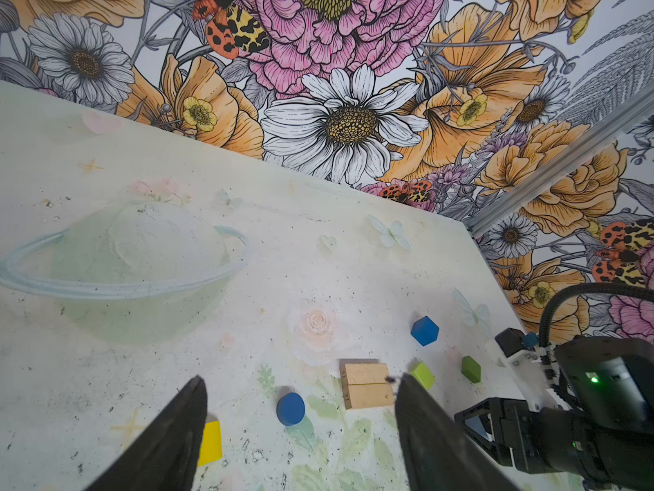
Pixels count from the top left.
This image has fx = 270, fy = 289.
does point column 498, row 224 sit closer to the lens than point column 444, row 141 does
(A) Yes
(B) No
B
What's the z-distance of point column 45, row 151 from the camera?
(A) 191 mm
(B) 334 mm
B
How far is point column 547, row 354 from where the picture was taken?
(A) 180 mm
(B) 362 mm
B
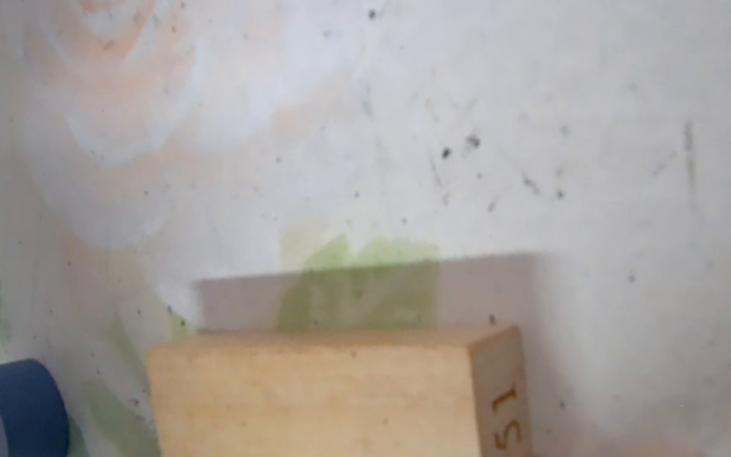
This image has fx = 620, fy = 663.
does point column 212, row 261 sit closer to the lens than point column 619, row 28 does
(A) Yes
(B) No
B
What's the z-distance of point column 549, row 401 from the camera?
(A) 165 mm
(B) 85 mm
B
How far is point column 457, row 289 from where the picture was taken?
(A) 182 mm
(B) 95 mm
B
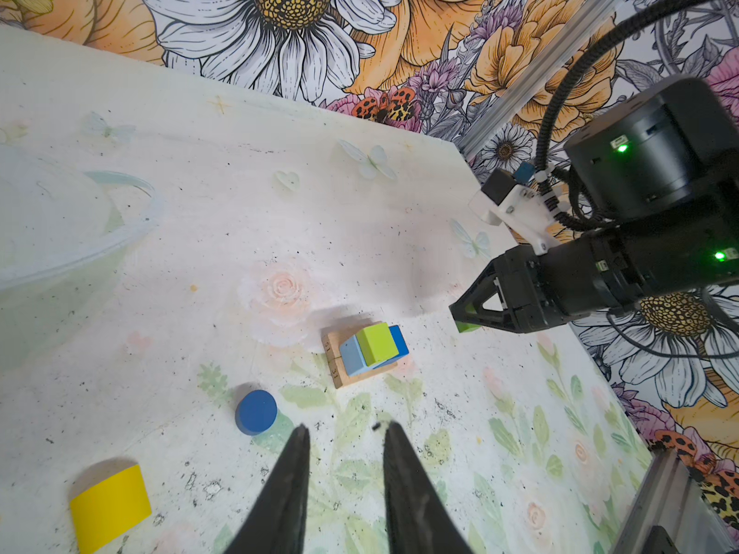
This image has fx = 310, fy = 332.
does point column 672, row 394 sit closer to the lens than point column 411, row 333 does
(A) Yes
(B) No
B
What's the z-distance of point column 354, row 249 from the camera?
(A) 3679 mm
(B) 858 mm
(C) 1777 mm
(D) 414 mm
D
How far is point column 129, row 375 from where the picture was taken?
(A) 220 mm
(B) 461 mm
A
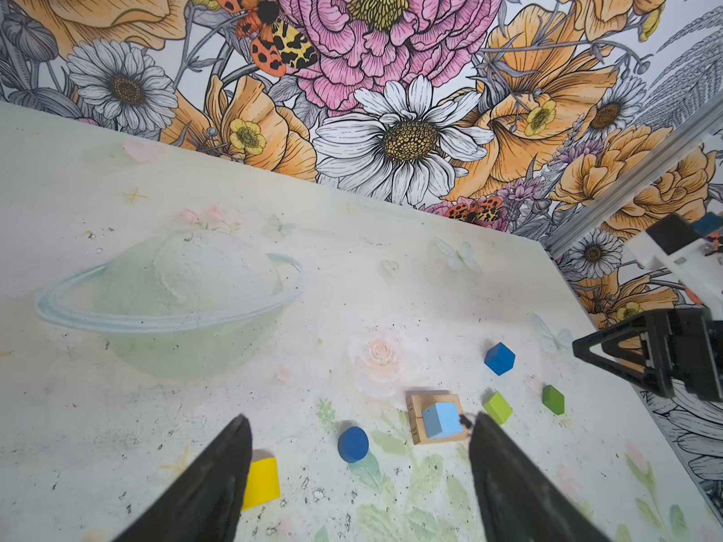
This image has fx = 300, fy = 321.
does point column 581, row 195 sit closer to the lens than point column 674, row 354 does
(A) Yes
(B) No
B
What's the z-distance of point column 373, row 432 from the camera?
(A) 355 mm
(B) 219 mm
A
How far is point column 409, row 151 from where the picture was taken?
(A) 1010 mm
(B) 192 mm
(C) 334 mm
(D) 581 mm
D
